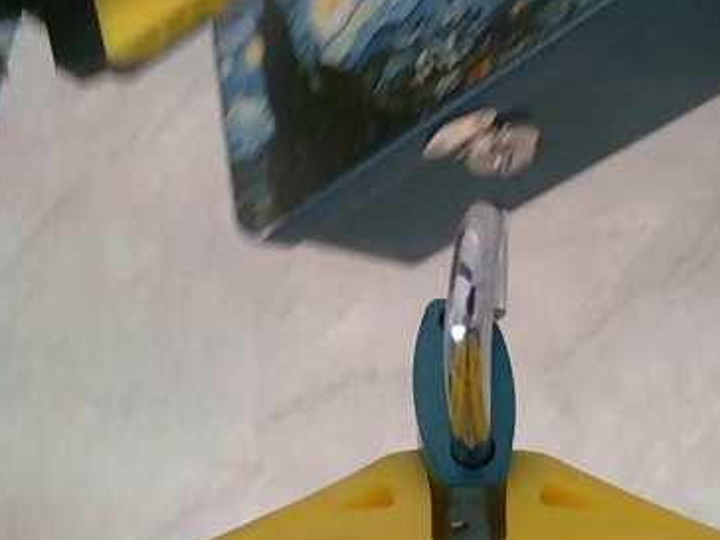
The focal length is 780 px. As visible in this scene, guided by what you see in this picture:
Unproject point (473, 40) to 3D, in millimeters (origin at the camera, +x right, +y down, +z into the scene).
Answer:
(30, -60, 199)

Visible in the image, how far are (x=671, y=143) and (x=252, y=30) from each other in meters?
0.15

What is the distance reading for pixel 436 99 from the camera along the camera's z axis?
20.6cm

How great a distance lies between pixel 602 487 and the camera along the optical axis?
0.264ft

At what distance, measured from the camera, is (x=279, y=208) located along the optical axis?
0.811ft

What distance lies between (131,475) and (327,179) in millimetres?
255

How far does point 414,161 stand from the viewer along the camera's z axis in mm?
224

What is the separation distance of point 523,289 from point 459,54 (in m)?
0.10

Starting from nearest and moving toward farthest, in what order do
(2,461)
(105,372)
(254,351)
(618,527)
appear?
(618,527)
(254,351)
(105,372)
(2,461)

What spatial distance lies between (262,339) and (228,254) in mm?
54

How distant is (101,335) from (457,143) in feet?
1.05

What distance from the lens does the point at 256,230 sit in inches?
10.02

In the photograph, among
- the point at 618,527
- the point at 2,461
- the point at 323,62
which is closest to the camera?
the point at 618,527

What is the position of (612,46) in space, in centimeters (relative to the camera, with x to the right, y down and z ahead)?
(6.4, -5.7, 18.9)

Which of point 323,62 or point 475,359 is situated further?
point 323,62

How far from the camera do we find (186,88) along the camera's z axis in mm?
454

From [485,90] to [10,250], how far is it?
1.594 ft

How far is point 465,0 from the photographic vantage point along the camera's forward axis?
0.666ft

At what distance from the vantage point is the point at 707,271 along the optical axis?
0.22 metres

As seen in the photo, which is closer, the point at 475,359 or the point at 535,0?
the point at 475,359

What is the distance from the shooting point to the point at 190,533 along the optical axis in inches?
14.98

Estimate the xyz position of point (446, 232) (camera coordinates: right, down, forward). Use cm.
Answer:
(3.1, -1.4, 27.7)

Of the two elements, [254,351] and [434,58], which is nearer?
[434,58]
